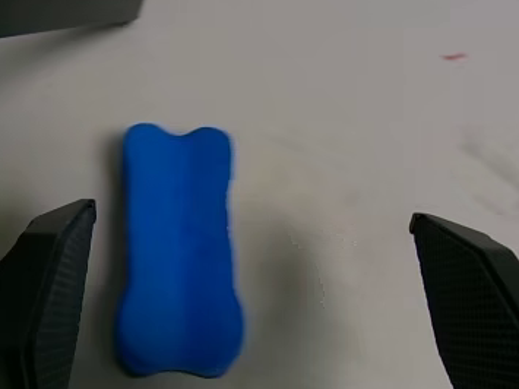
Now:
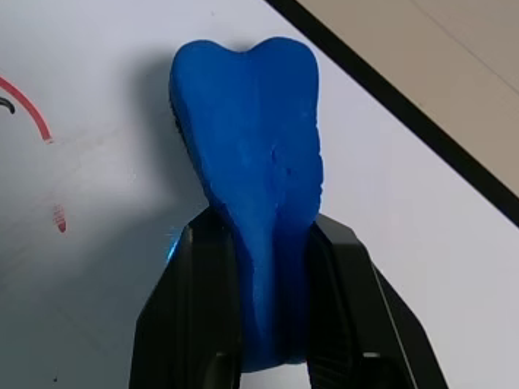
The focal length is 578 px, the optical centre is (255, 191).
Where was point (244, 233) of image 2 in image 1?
moved
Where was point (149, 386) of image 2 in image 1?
on the gripper
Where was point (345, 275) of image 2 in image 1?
on the gripper
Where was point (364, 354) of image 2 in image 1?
on the gripper
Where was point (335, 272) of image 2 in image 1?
on the gripper
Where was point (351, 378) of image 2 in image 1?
on the gripper
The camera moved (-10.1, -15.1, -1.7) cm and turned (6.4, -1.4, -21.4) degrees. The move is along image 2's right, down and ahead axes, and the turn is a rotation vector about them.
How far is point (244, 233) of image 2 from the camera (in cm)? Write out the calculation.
Match in image 1: it moved, so can't triangulate
Depth: about 11.7 cm
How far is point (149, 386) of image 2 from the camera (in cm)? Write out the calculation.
Match in image 1: it moves with the camera, so can't triangulate
Depth: about 8.0 cm
